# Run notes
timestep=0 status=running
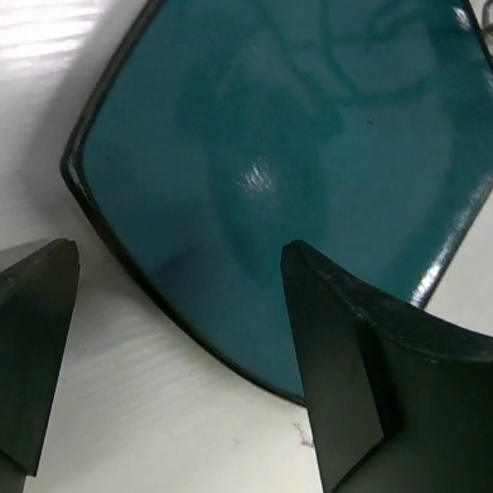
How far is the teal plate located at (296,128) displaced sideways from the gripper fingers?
0.039 meters to the right to line up with the teal plate located at (296,128).
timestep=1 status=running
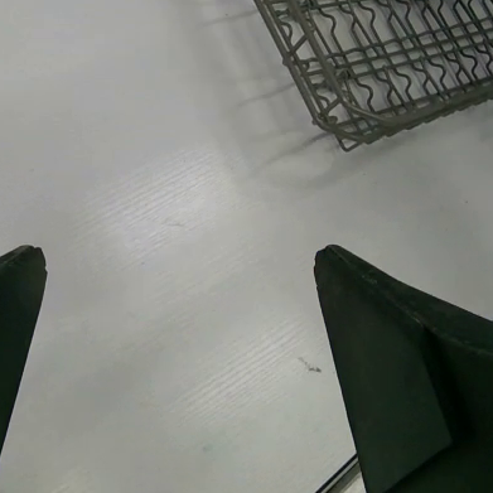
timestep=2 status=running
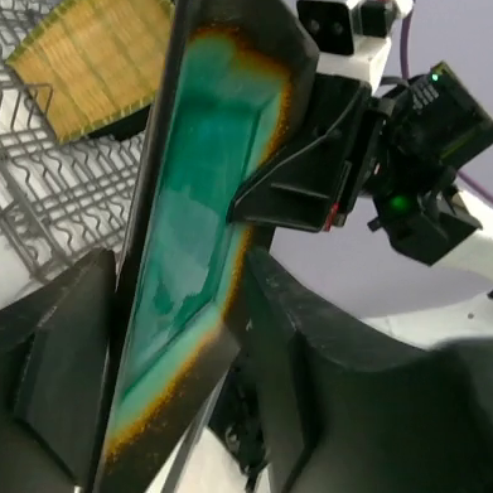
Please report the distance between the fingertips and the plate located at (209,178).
It's 0.087 meters.
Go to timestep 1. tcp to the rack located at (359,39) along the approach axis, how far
0.370 meters.
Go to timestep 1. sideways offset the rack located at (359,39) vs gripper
Close to 0.176 meters to the right.
